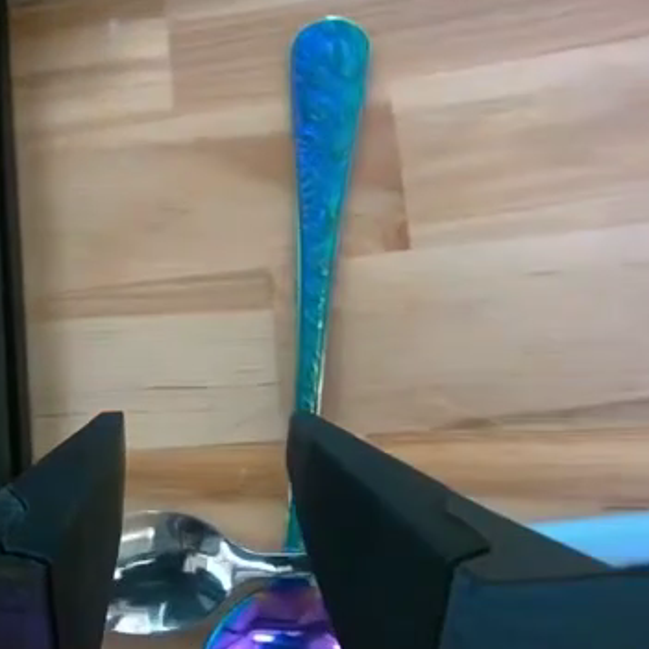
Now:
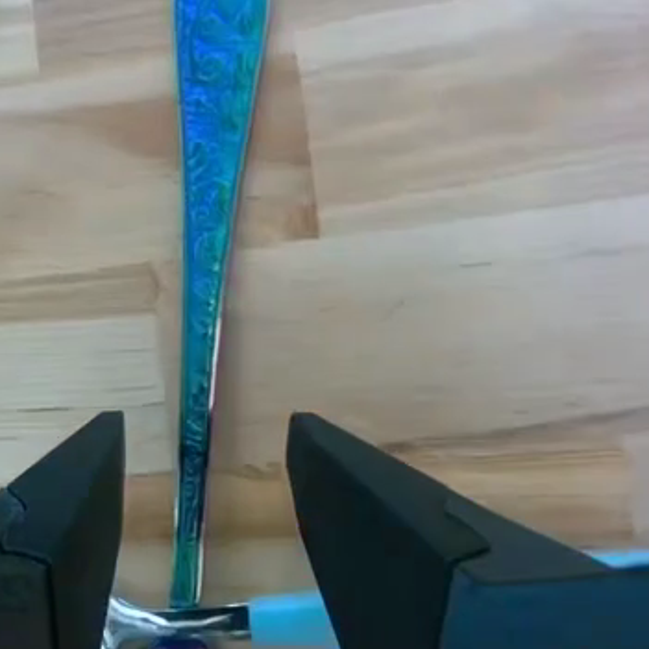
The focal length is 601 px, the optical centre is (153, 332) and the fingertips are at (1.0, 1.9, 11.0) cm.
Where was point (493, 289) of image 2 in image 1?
[558, 292]
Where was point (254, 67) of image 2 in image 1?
[356, 110]
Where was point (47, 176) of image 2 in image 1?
[180, 195]
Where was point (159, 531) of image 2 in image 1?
[275, 488]
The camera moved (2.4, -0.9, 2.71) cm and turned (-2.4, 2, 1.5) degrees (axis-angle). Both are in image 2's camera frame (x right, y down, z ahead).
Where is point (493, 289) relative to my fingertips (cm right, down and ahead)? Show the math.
Match in image 1: (558, 292)
Lens distortion: small
Corrected for the turn = (558, 292) rotated by (2.4, -2, -1.5) degrees = (528, 258)
Disparity in x = 528 − 493 = 35 px
Pixels from centre = 528 − 153 = 375 px
Depth = (focal length × move right − pixels from centre × move ahead) / disparity = (601 × 2.4 − 375 × 2.71) / 35 = (1442.4 − 1016.25) / 35 = 426.15 / 35 = 12.2 cm
Right of the camera = (x − centre x) × depth / focal length = (493 − 153) × 12.2 / 601 = 6.9 cm
Down from the camera = (y − centre y) × depth / focal length = (289 − 332) × 12.2 / 601 = -0.9 cm
Offset = (right, down, depth) − fingertips = (6.9, -0.9, 12.2) − (1.0, 1.9, 11.0) = (5.9, -2.8, 1.2) cm
Would closing now pinch that exact spot? no
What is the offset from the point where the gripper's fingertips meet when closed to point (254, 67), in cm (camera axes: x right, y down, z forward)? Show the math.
Match in image 1: (356, 110)
Lens distortion: small
Corrected for the turn = (356, 110) rotated by (2.4, -2, -1.5) degrees = (330, 79)
Disparity in x = 330 − 254 = 76 px
Pixels from centre = 330 − 153 = 177 px
Depth = (focal length × move right − pixels from centre × move ahead) / disparity = (601 × 2.4 − 177 × 2.71) / 76 = (1442.4 − 479.67) / 76 = 962.73 / 76 = 12.7 cm
Right of the camera = (x − centre x) × depth / focal length = (254 − 153) × 12.7 / 601 = 2.1 cm
Down from the camera = (y − centre y) × depth / focal length = (67 − 332) × 12.7 / 601 = -5.6 cm
Offset = (right, down, depth) − fingertips = (2.1, -5.6, 12.7) − (1.0, 1.9, 11.0) = (1.1, -7.5, 1.7) cm
Would closing now pinch that exact spot? no
